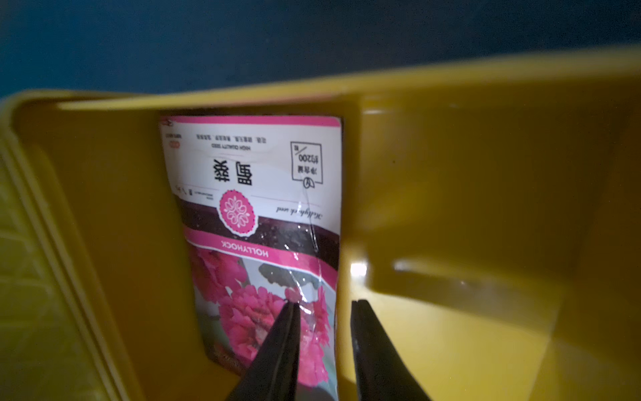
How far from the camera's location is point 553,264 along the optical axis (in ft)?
0.24

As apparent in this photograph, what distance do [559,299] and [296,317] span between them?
0.09m

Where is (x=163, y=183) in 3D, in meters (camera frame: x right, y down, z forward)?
(-0.075, -0.004, 0.108)

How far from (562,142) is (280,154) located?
3.44 inches

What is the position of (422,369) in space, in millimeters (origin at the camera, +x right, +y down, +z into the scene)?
(49, 79, 107)

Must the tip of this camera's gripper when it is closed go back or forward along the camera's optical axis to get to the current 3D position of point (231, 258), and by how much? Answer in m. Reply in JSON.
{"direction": "forward", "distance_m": 0.018}

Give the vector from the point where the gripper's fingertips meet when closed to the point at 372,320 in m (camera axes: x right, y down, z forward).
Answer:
(0.013, -0.009, -0.015)

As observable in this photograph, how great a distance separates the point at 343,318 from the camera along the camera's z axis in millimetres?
119

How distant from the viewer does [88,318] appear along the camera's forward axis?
0.246ft

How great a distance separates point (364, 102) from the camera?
0.265 ft

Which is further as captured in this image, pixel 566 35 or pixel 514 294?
pixel 514 294

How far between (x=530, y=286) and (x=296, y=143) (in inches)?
3.71

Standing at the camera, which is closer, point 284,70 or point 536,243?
point 536,243

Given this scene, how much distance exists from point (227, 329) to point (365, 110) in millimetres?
139

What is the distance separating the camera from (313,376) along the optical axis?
0.12 meters

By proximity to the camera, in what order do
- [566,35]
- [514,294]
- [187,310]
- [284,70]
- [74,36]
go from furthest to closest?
[74,36]
[187,310]
[284,70]
[514,294]
[566,35]

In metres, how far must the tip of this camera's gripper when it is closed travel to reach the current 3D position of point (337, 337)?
0.04

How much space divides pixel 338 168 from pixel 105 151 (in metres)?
0.09

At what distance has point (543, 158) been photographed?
0.222ft

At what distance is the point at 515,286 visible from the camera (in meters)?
0.08

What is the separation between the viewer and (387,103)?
3.08 inches

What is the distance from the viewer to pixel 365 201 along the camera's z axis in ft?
0.30

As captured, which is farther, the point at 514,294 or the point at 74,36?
the point at 74,36

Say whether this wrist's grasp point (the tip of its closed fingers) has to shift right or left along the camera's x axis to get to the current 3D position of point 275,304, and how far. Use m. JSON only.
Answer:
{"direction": "left", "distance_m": 0.028}

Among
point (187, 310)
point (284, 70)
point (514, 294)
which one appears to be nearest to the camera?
point (514, 294)

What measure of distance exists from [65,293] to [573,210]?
0.16m

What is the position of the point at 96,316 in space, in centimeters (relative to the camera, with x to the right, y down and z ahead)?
(-7.6, 4.0, 7.7)
